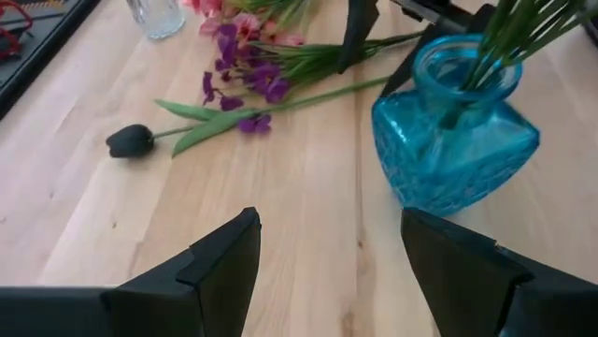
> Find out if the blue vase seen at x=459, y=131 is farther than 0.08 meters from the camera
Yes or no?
yes
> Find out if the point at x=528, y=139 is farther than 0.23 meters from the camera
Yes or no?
no
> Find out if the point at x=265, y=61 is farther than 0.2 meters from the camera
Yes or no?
yes
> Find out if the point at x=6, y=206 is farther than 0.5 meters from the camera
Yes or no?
no
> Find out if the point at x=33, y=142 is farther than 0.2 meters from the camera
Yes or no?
yes
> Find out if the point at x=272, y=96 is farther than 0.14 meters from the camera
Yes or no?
yes
